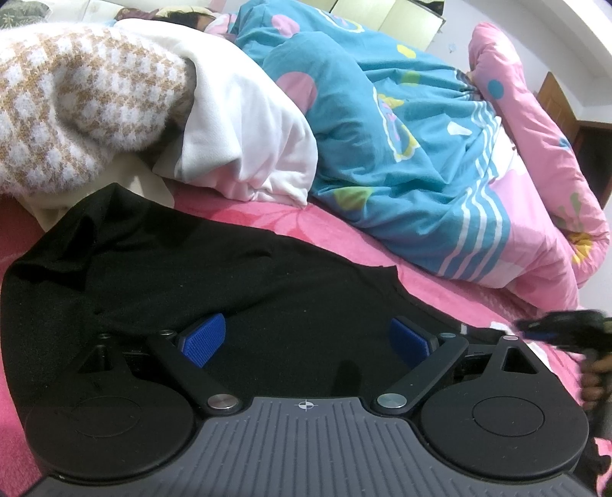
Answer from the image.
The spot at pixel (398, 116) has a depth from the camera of 43 centimetres.
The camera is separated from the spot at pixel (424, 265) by 35 centimetres.
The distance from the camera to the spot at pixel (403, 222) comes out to 33 centimetres.
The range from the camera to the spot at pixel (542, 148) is 46 centimetres.
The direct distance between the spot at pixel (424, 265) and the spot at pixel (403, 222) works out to 7 centimetres.
